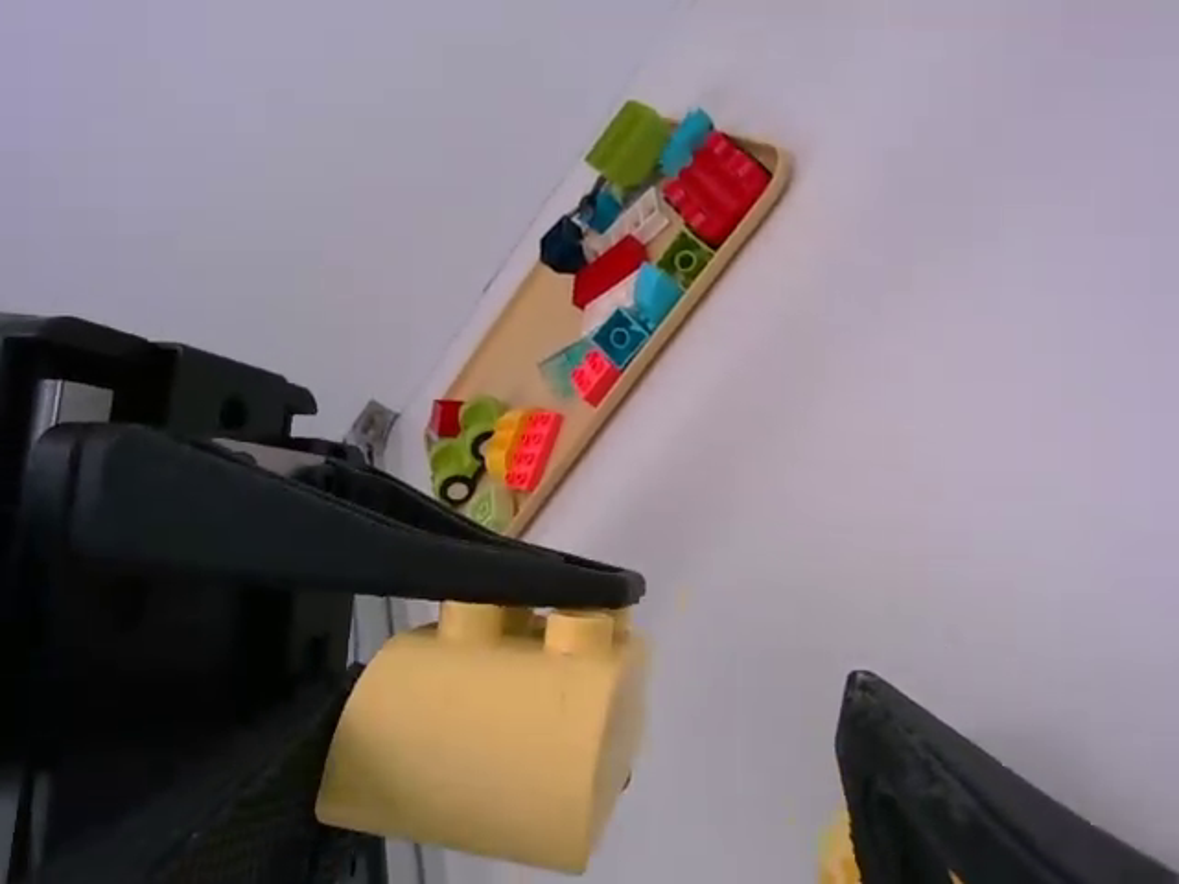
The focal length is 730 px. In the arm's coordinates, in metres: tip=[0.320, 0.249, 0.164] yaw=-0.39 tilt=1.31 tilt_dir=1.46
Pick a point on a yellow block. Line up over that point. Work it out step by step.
Yellow block: pixel (483, 739)
Where the gripper would land: (597, 715)
Gap right in the image ~ -0.003 m
Gap up in the image ~ -0.006 m
Image right, in the arm's axes = (cos(yaw), sin(yaw)) = (cos(-0.39), sin(-0.39)) = (0.925, -0.380)
Image up, in the arm's axes = (-sin(yaw), cos(yaw)) = (0.380, 0.925)
Move = gap right * image right + gap up * image up = -0.003 * (0.925, -0.380) + (-0.006) * (0.380, 0.925) = (-0.005, -0.004) m
Goal = tip + move = (0.320, 0.249) + (-0.005, -0.004) = (0.315, 0.245) m
Length of the move = sqrt((-0.005)**2 + (-0.004)**2) = 0.006 m
Lined up before the move (within 0.02 m)? 0.006 < 0.02, so yes
